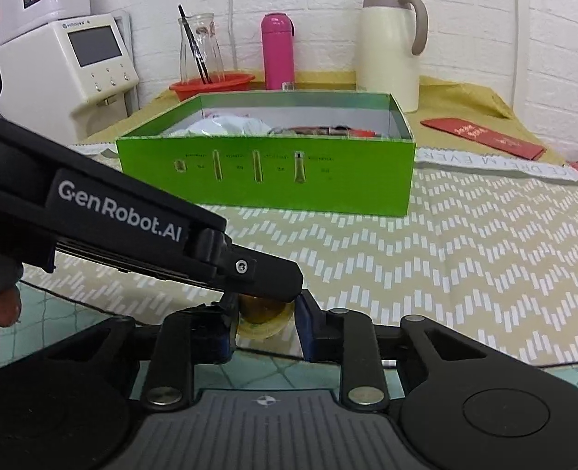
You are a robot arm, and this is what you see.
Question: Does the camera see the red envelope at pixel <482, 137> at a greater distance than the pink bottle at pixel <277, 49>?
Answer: No

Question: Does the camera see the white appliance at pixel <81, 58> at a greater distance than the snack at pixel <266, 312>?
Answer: Yes

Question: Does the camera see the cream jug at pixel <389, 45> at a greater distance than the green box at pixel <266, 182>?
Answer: Yes

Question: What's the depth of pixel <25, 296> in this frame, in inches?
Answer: 8.2 in

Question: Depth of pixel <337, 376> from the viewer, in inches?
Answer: 6.4 in

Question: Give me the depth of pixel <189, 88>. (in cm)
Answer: 59.7 cm

